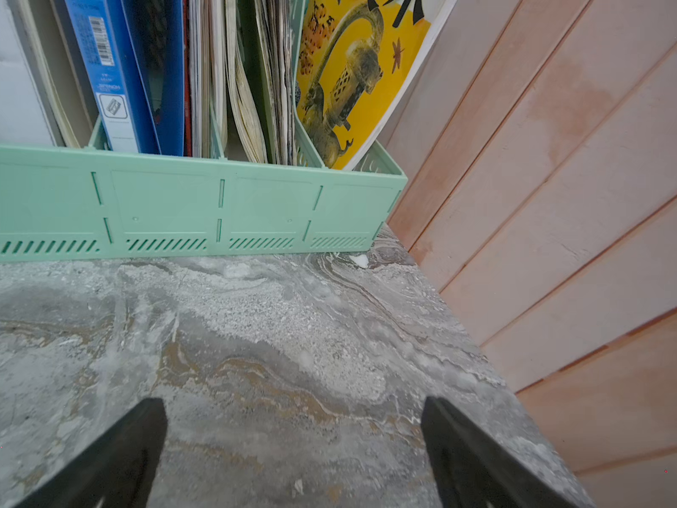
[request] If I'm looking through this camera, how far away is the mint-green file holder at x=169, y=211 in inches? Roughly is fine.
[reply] 8
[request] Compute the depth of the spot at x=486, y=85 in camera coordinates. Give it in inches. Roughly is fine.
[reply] 13
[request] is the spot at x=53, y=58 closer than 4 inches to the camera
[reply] Nope
